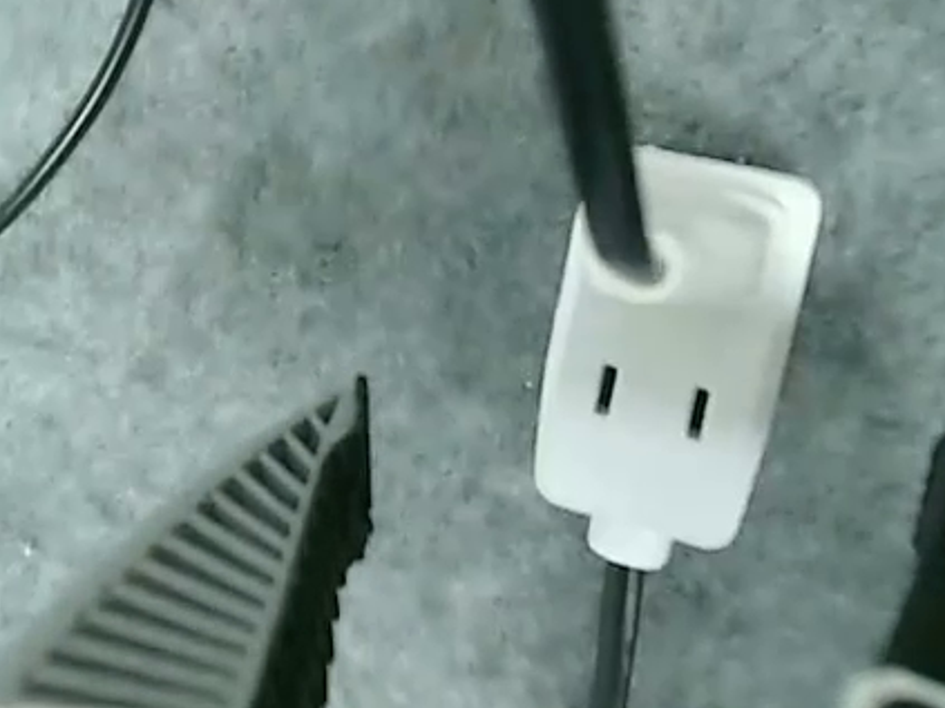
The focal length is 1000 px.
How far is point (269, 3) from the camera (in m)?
0.17
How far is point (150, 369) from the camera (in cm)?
18.6
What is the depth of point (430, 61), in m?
0.16
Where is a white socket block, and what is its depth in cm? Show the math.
Location: (664, 371)
Opposite edges: (618, 561), (711, 159)
Apparent span = sqrt((711 - 618)^2 + (561 - 159)^2) = 413 px
Physical span ≈ 6.2 cm
Depth = focal length * physical span / apparent span = 1000 * 6.2 / 413 = 15.0 cm
